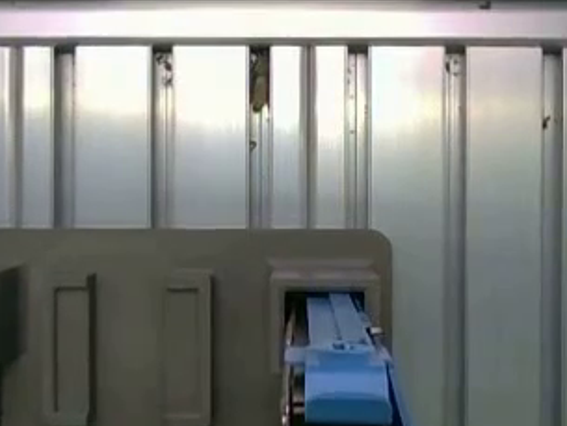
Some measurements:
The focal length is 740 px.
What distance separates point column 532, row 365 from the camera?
30.3 cm.
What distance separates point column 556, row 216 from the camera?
30.3 cm.
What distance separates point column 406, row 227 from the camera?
30.2 cm.
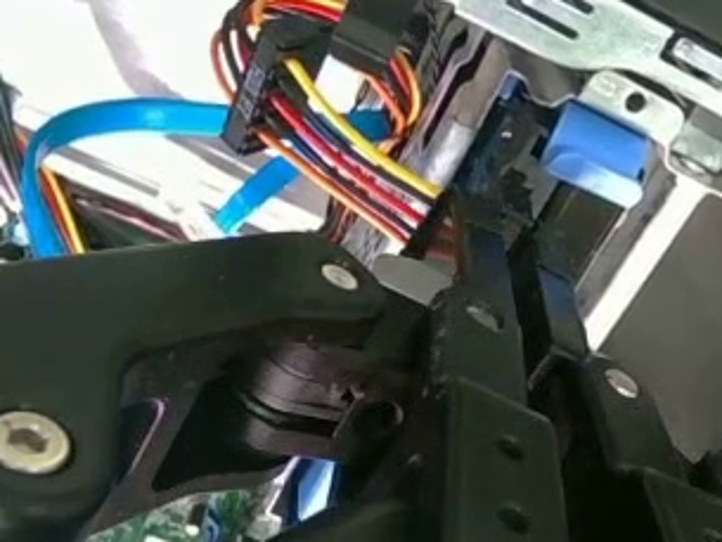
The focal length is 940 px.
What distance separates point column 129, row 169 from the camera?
32.7 cm.
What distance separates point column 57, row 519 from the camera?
6.7 cm.
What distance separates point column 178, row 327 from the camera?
9.0 cm.
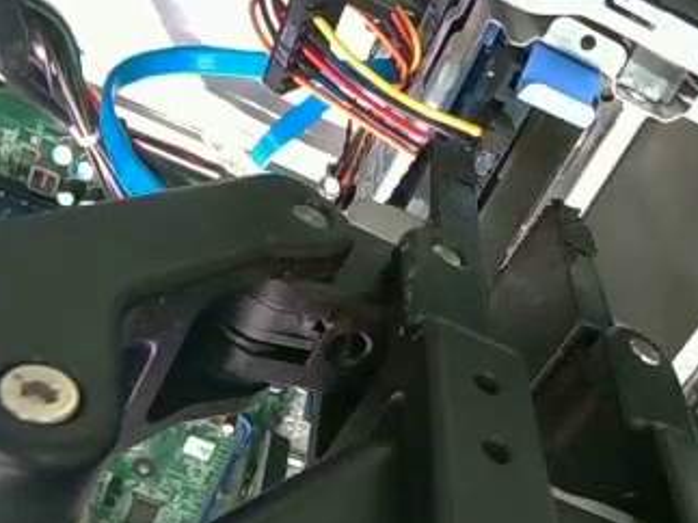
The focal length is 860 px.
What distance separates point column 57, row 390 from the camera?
7.1 cm.
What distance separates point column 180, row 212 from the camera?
10.0 cm.
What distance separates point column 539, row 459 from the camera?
8.0 cm.
